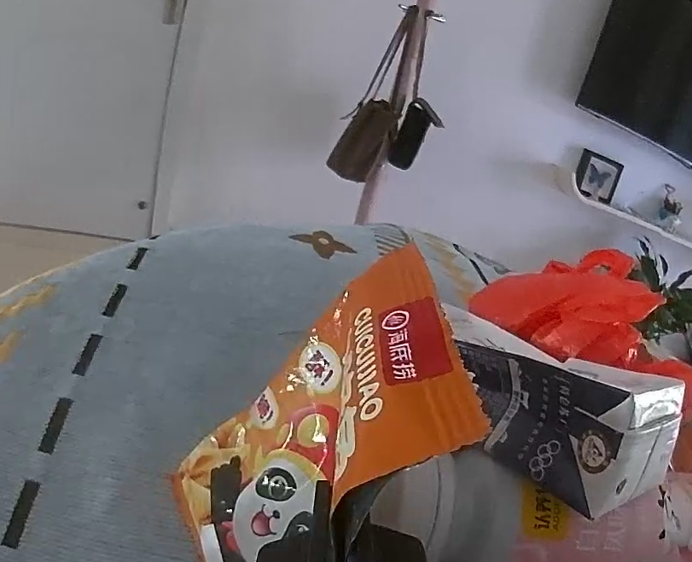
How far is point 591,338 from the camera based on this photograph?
202 millimetres

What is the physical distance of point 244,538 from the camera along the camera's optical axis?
0.109m

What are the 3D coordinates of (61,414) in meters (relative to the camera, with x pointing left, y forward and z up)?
(0.107, 0.172, -0.047)

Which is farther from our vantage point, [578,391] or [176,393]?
[176,393]

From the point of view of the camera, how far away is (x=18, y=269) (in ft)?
4.968

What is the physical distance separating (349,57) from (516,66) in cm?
55.4

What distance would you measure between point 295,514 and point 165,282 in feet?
0.621

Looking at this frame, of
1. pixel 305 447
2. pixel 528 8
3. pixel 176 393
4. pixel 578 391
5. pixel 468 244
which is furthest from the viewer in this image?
pixel 468 244

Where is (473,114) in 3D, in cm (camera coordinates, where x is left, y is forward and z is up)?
(-42.3, 168.5, 57.2)

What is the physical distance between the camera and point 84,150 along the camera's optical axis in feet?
5.450

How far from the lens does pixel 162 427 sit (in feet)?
0.600

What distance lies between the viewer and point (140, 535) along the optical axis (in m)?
0.142

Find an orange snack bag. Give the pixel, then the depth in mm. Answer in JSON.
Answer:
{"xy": [361, 390], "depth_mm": 104}

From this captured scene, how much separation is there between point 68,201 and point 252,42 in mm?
873

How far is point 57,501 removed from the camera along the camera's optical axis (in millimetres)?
141

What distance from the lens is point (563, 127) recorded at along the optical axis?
1.709 meters

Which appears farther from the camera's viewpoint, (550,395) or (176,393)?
(176,393)

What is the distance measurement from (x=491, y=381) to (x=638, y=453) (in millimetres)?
51
